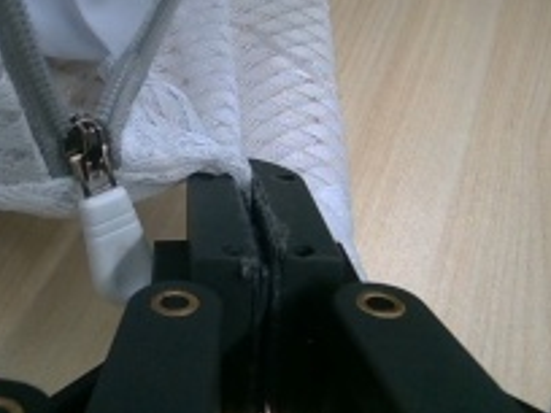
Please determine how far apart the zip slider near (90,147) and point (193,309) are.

About 2.7 cm

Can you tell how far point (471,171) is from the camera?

About 16.8 cm

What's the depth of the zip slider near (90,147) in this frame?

About 7.6 cm

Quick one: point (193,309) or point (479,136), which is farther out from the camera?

Point (479,136)

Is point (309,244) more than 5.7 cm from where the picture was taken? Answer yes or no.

Yes

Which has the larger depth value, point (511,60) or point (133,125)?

Point (511,60)

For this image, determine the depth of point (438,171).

About 16.4 cm

